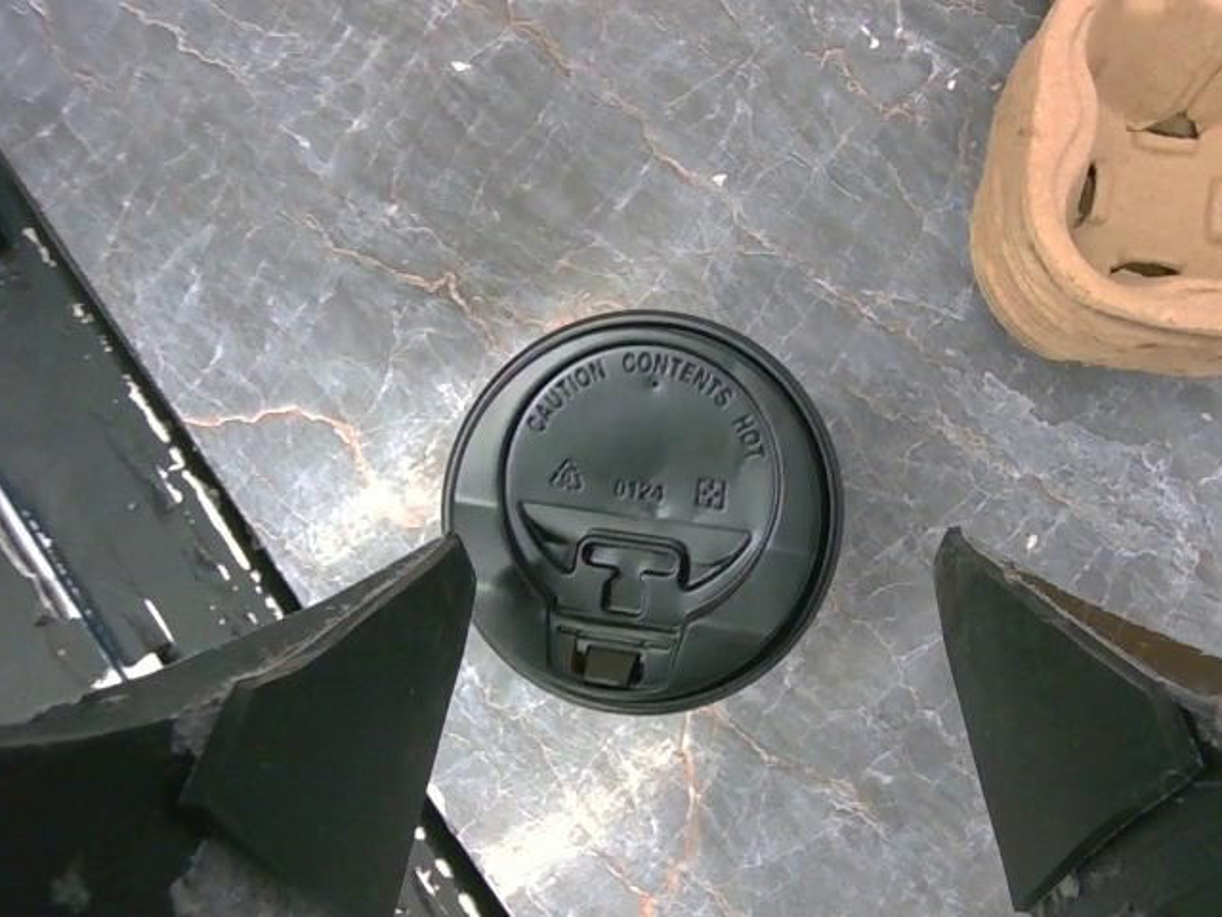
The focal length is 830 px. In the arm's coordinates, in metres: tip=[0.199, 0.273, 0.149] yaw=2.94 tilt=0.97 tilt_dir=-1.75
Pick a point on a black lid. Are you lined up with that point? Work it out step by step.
Black lid: pixel (644, 491)
Spot straight below the gripper: (707, 550)
Gap right in the image ≈ -0.014 m
Gap up in the image ≈ 0.012 m
Image right, in the arm's axes = (cos(yaw), sin(yaw)) = (cos(2.94), sin(2.94)) = (-0.980, 0.200)
Image up, in the arm's axes = (-sin(yaw), cos(yaw)) = (-0.200, -0.980)
Move = gap right × image right + gap up × image up = -0.014 × (-0.980, 0.200) + 0.012 × (-0.200, -0.980) = (0.011, -0.015) m
Target = tip + move = (0.199, 0.273) + (0.011, -0.015) = (0.210, 0.258) m
Length of the move = √(0.011² + (-0.015)²) = 0.019 m
Lined up (within 0.02 m)? 0.019 < 0.02, so yes
